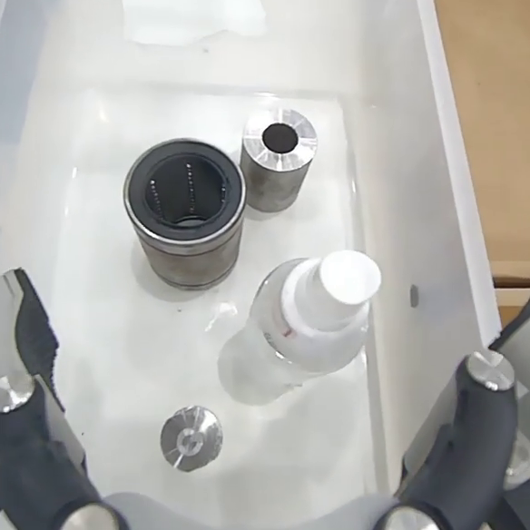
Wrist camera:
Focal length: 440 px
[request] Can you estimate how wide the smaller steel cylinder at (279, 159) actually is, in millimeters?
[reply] 35 mm
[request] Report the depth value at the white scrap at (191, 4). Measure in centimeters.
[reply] 22.4 cm
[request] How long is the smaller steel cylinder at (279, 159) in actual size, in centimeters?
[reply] 6.0 cm
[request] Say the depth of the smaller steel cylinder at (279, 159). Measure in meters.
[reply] 0.214 m
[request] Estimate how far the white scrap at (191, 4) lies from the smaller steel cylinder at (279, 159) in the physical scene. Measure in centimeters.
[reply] 9.5 cm
